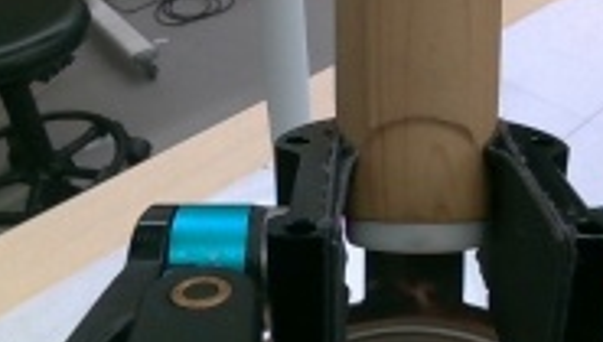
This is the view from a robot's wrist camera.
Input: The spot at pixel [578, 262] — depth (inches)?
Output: 2.9in.
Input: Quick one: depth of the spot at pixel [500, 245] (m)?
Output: 0.096m.
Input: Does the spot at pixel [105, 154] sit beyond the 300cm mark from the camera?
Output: No.
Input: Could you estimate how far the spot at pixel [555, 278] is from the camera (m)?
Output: 0.076m.
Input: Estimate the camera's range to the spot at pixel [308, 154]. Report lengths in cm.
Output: 10.0cm.
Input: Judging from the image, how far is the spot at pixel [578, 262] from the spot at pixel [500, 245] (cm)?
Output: 2.2cm.
